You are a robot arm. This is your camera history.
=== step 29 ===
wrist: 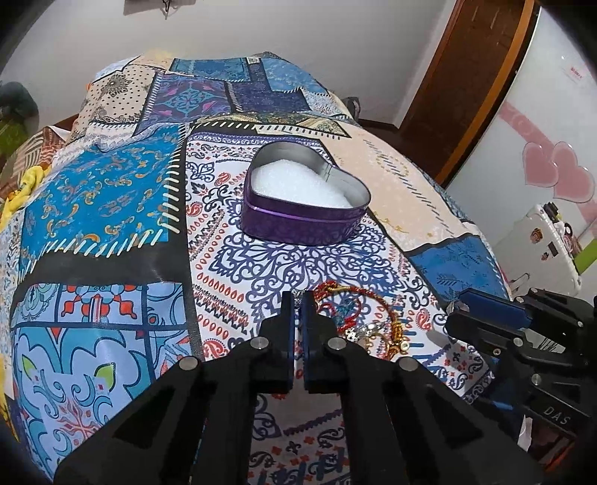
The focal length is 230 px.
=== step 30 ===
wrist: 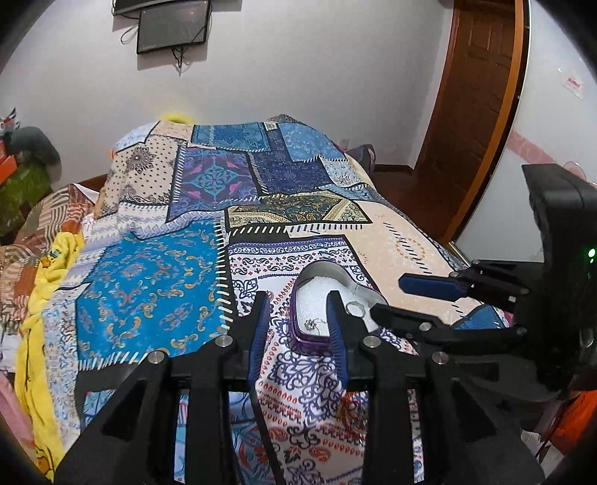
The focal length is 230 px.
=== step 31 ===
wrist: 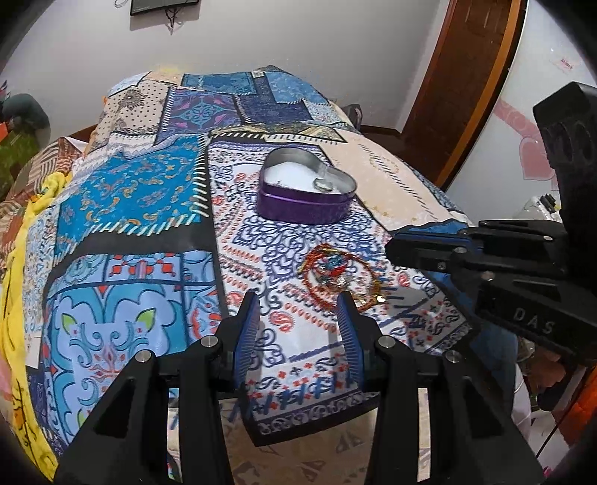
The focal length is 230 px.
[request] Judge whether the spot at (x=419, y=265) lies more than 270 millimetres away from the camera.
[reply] no
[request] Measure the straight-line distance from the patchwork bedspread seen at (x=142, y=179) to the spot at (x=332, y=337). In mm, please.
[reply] 264 millimetres
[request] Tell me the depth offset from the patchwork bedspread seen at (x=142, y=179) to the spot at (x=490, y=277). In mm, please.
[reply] -152 millimetres
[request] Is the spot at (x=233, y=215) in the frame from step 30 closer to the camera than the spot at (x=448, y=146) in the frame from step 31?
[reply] yes
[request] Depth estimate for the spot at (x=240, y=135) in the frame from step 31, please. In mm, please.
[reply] 303 millimetres
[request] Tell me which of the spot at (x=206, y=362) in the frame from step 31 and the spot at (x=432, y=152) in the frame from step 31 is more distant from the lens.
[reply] the spot at (x=432, y=152) in the frame from step 31
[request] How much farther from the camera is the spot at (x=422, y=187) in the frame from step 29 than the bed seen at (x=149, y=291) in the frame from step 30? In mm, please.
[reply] 72 millimetres
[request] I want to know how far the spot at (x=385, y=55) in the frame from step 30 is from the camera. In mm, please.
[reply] 1189 millimetres
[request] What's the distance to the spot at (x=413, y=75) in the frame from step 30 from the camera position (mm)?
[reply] 1354 millimetres
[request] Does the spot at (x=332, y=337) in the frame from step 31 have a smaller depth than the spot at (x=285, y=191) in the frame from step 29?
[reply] yes
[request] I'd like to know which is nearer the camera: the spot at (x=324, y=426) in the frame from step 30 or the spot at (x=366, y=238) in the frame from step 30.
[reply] the spot at (x=324, y=426) in the frame from step 30
